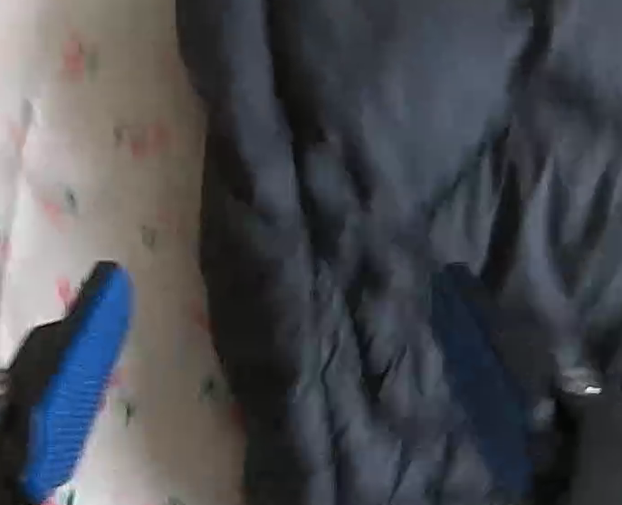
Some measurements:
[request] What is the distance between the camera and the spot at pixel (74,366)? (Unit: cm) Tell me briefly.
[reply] The spot at pixel (74,366) lies at roughly 8.8 cm from the camera.
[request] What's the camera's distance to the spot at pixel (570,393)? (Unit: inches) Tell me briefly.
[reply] The spot at pixel (570,393) sits 3.2 in from the camera.
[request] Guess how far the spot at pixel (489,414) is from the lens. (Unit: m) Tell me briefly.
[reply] The spot at pixel (489,414) has a depth from the camera of 0.088 m.
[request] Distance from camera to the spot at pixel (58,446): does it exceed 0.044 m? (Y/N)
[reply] Y
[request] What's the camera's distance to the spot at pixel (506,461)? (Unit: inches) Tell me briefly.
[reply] The camera is separated from the spot at pixel (506,461) by 3.2 in.
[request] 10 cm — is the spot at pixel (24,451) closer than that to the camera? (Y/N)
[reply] Y
